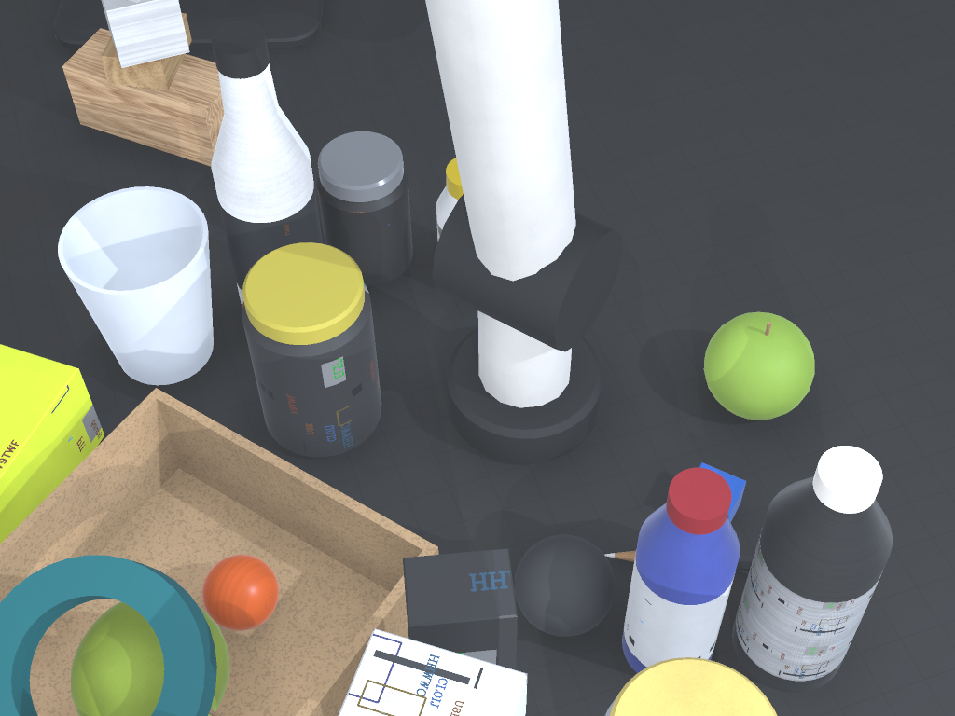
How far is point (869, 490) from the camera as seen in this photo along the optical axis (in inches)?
24.81

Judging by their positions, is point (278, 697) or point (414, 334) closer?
point (278, 697)

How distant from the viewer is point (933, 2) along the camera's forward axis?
1.138 metres

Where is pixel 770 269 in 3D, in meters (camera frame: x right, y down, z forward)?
(0.206, -0.062, 0.950)

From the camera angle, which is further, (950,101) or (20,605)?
(950,101)

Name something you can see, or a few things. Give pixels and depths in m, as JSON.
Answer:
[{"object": "jar", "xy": [366, 203], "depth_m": 0.880}]

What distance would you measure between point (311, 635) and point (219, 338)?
0.775 feet

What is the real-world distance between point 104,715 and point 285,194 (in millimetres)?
316

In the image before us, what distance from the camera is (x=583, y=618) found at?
0.741 m

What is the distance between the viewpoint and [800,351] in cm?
83.1

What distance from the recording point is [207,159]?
1.017 metres

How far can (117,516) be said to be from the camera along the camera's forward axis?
80.9cm

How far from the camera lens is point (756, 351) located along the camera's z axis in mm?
826

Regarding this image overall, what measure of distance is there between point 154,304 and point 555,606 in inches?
11.82

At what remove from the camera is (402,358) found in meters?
0.904

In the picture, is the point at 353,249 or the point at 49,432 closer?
the point at 49,432

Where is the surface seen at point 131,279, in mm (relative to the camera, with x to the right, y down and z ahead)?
(-229, -52, 898)

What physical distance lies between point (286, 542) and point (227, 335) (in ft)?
0.568
